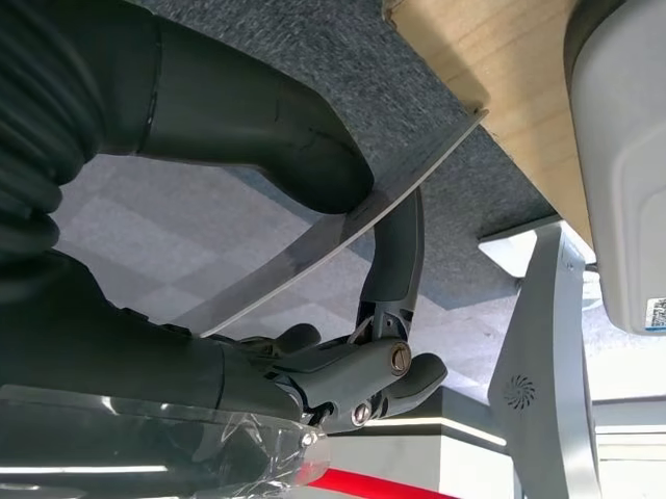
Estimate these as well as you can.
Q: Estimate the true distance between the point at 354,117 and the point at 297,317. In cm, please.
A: 158.6 cm.
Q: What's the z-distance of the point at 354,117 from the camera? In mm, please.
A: 1075 mm.
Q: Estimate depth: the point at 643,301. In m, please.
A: 0.122 m.
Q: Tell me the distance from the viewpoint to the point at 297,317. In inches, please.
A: 97.7 in.
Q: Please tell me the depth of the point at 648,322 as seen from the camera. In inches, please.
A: 5.1 in.
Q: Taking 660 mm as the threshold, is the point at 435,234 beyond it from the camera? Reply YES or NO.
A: YES.
